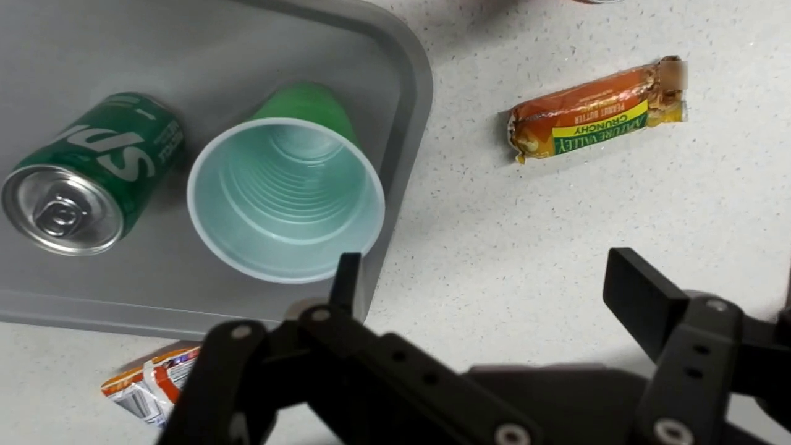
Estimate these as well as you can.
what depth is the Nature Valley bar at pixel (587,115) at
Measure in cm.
About 31.0 centimeters from the camera.
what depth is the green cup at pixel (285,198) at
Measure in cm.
About 28.3 centimeters from the camera.
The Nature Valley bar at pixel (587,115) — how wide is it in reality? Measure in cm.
About 4.3 centimeters, judging by the image.
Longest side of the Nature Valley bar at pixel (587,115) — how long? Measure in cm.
Approximately 12.7 centimeters.
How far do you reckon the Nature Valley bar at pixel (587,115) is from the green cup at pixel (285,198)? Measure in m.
~0.211 meters
